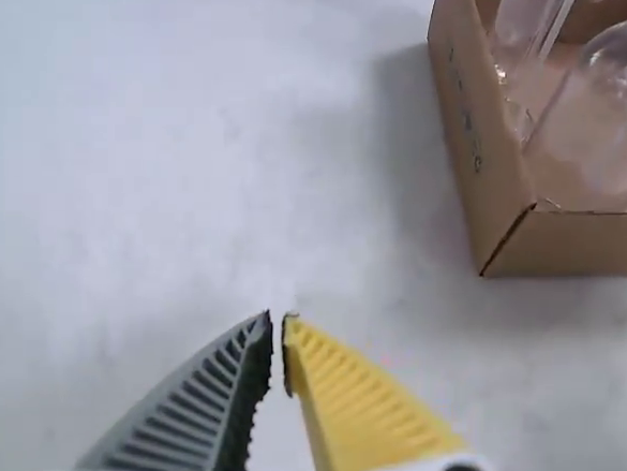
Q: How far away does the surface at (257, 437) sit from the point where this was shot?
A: 163 mm.
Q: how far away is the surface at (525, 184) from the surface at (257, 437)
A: 122 mm.
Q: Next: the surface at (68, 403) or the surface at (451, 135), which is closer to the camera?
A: The surface at (68, 403).
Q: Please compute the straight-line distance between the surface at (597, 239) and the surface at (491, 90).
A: 67 mm.
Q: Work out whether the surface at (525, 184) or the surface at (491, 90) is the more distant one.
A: The surface at (491, 90).
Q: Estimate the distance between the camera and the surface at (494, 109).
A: 182 mm.
